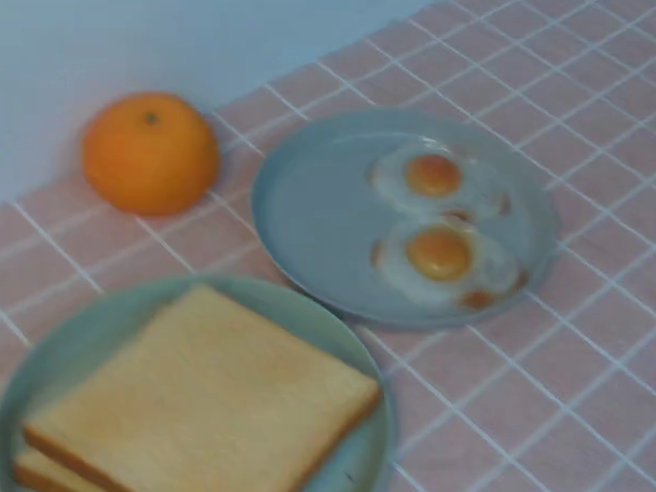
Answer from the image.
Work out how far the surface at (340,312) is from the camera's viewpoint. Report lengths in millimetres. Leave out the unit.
581
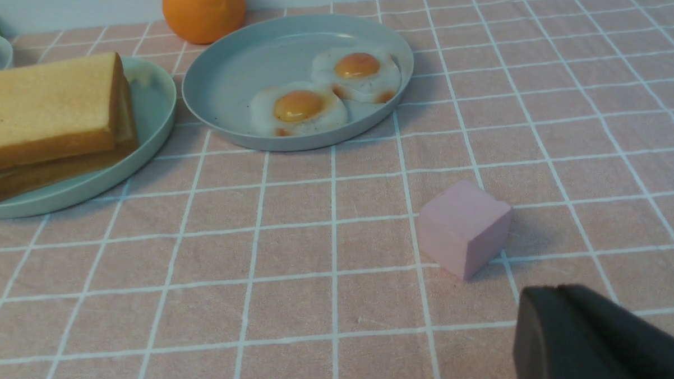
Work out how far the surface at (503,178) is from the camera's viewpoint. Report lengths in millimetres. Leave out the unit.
330
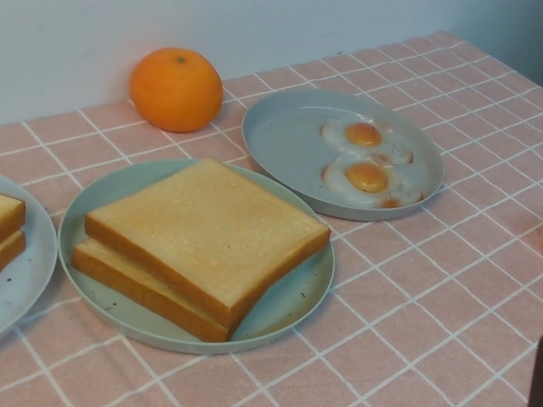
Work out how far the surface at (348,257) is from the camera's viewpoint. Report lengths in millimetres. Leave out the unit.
606
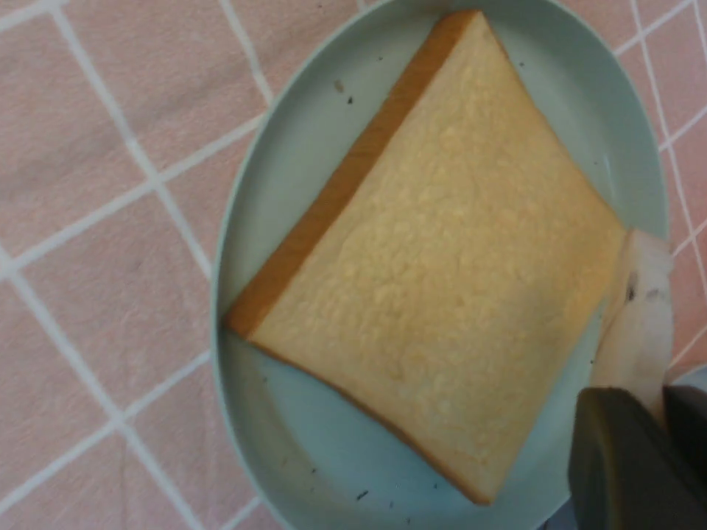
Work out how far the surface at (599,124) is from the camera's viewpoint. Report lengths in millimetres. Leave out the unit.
262
